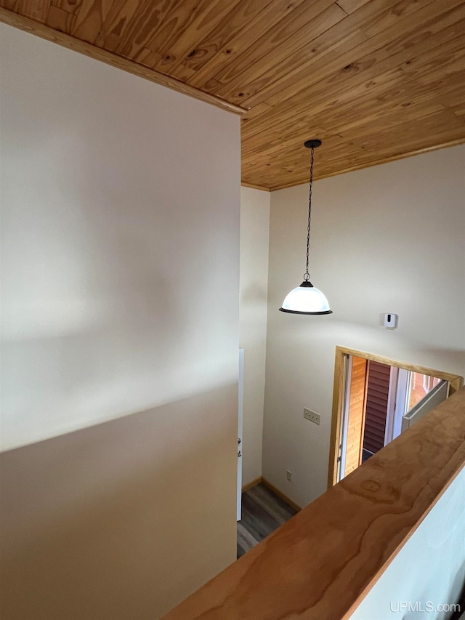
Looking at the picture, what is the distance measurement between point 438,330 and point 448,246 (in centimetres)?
59

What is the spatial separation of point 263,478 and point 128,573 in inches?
110

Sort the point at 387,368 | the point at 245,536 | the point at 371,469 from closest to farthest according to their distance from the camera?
the point at 371,469 < the point at 245,536 < the point at 387,368

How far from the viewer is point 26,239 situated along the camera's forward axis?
105 centimetres

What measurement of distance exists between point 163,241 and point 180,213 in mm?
161

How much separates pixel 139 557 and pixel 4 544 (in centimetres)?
59

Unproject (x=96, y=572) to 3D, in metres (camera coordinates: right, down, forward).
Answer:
(-0.57, 1.10, 1.30)

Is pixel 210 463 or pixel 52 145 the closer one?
pixel 52 145

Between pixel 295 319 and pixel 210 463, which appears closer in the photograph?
pixel 210 463

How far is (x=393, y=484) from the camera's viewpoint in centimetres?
81

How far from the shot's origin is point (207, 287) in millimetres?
1541

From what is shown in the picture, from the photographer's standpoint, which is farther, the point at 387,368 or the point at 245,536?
the point at 387,368

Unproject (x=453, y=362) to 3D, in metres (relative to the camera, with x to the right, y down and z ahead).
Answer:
(1.54, 0.36, 2.17)

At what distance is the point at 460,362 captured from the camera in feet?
6.98

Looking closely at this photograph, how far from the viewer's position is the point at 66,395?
1171 mm

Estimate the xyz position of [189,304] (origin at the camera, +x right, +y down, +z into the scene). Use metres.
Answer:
(-0.20, -0.02, 1.49)

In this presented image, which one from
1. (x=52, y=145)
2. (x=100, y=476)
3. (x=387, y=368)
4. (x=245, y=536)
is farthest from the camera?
(x=387, y=368)

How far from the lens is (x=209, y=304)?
5.11 feet

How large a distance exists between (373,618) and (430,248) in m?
2.23

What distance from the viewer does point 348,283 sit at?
9.16ft

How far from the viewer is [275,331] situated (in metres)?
3.57

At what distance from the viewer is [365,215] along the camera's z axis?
262cm

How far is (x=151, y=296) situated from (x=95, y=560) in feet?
3.69
